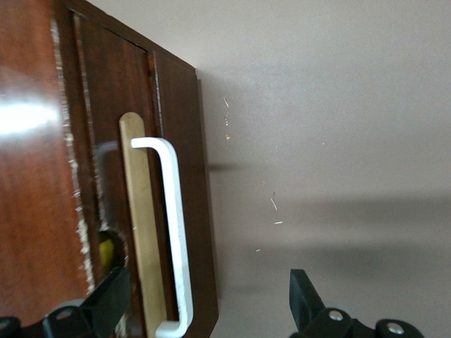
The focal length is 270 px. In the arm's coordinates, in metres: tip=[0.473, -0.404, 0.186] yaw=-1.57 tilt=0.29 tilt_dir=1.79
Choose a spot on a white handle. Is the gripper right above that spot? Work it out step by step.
White handle: pixel (185, 313)
Spot straight below the gripper: (262, 197)
Offset right in the image ≈ -0.034 m
Offset up in the image ≈ -0.054 m
Image right, in the arm's axes = (cos(yaw), sin(yaw)) = (cos(-1.57), sin(-1.57)) = (0.001, -1.000)
Image up, in the arm's axes = (-sin(yaw), cos(yaw)) = (1.000, 0.001)
Move = offset right × image right + offset up × image up = -0.034 × (0.001, -1.000) + (-0.054) × (1.000, 0.001) = (-0.054, 0.034) m
Goal = tip + move = (0.473, -0.404) + (-0.054, 0.034) = (0.419, -0.370) m
Distance to move = √((-0.054)² + 0.034²) = 0.064 m
Lined up (within 0.02 m)? 0.064 ≥ 0.02, so no
